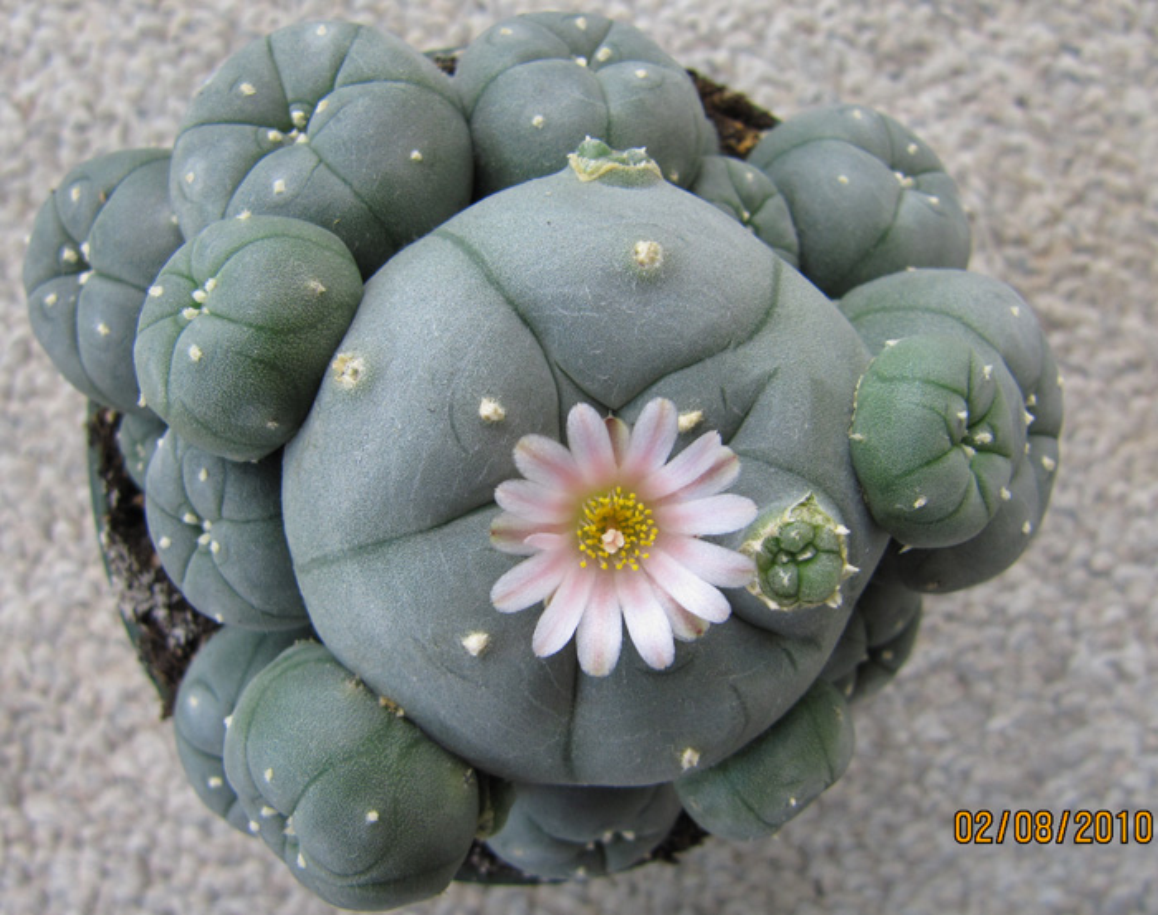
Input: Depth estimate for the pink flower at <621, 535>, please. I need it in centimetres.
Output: 14.5 cm
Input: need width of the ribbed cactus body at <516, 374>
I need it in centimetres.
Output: 6.2 cm
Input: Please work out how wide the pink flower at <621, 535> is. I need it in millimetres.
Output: 25 mm
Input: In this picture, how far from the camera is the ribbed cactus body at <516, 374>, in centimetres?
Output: 15.5 cm
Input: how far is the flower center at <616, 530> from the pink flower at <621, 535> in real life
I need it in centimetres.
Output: 0.1 cm
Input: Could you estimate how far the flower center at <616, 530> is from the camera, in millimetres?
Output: 146 mm
